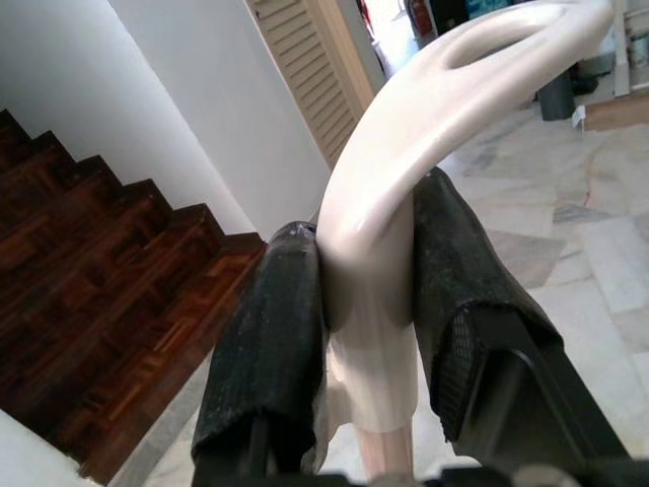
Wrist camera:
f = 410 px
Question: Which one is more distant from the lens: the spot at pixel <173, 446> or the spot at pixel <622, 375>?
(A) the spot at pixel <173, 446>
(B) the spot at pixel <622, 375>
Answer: (A)

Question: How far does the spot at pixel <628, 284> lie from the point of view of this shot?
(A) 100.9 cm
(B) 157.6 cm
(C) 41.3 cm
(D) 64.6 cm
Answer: (A)

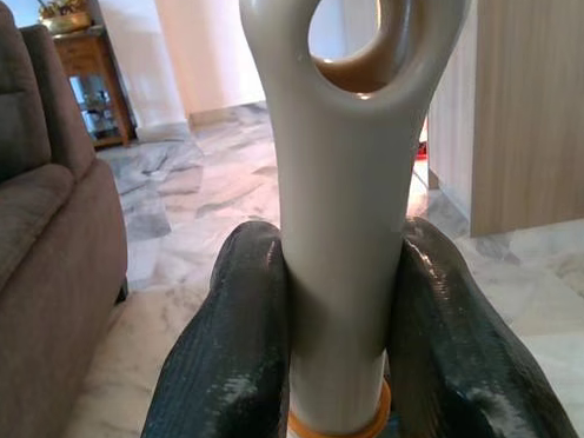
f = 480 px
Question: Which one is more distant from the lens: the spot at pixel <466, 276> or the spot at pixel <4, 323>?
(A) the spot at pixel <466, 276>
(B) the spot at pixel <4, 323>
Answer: (B)

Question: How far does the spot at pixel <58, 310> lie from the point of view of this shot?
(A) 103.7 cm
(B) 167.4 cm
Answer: (A)

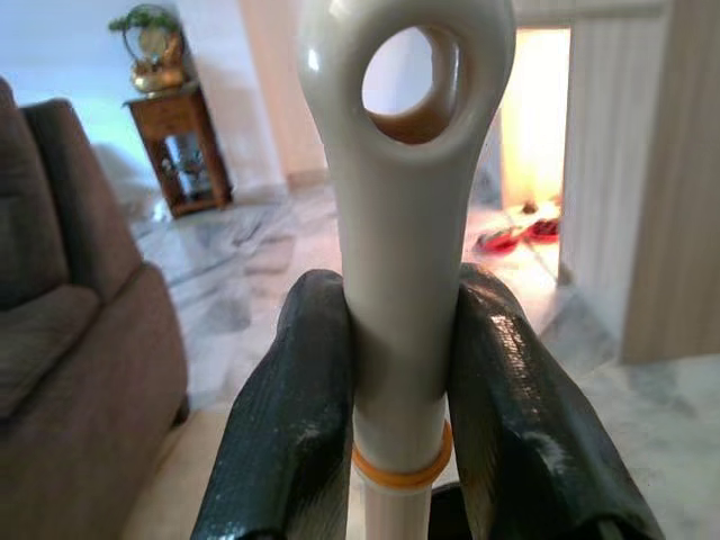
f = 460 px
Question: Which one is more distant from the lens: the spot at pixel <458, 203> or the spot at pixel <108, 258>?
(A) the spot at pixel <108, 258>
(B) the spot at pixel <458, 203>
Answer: (A)

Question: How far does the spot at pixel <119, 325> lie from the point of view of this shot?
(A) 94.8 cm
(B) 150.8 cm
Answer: (A)

